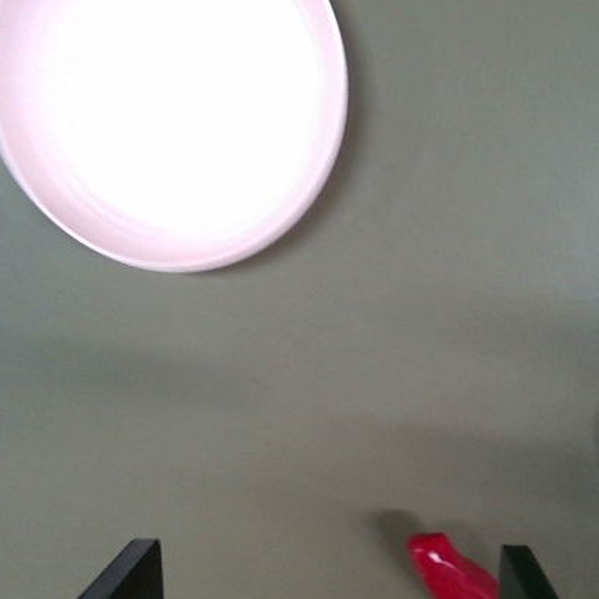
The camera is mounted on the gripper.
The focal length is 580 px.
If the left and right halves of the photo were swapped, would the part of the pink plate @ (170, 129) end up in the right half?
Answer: Yes
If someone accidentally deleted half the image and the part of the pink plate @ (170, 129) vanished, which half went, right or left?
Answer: Left
